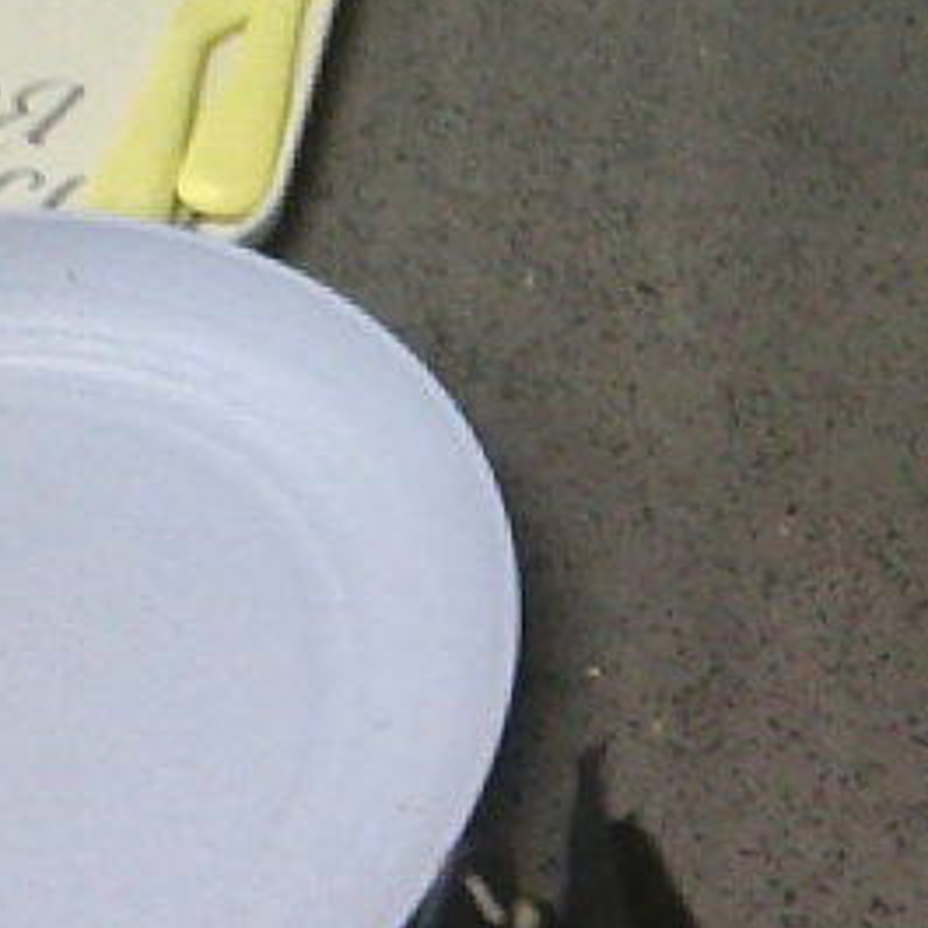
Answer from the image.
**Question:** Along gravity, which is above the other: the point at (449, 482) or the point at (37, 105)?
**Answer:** The point at (449, 482).

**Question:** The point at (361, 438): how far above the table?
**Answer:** Around 0.7 inches.

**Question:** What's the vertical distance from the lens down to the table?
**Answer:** Around 10.6 inches.

